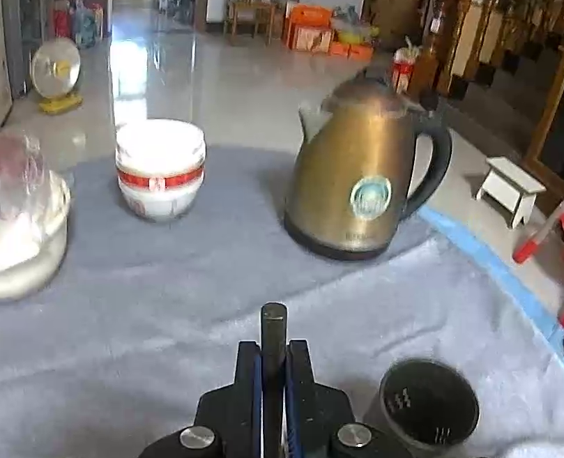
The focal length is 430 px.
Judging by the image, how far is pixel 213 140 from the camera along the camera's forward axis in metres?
2.139

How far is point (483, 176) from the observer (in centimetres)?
225.7

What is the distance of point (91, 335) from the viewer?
398mm

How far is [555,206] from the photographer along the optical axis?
1886 mm

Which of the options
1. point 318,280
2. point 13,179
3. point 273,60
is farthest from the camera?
point 273,60

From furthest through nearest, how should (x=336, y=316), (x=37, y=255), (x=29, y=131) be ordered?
(x=29, y=131) > (x=336, y=316) > (x=37, y=255)

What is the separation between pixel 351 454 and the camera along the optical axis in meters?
0.073

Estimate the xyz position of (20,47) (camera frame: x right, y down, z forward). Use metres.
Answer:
(-1.638, -1.169, 2.167)

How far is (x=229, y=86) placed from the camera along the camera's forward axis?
2.865 meters

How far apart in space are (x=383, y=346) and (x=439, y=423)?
13.7cm

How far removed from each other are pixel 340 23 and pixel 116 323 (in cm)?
430.9

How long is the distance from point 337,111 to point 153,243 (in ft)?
0.904

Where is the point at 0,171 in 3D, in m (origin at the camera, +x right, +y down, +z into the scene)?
(-0.273, -0.058, 0.349)

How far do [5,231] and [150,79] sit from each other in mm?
2792

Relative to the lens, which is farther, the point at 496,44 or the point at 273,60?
the point at 273,60

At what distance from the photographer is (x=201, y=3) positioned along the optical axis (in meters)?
4.009

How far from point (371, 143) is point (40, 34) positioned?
3251 millimetres

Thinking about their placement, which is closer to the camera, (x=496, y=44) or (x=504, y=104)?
(x=504, y=104)

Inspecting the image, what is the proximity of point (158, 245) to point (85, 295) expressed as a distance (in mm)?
118

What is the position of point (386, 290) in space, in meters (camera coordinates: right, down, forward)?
(0.129, 0.075, 0.514)

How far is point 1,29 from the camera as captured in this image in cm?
184.8

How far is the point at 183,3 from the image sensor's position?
422.2 centimetres

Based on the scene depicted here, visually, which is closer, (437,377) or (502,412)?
(437,377)
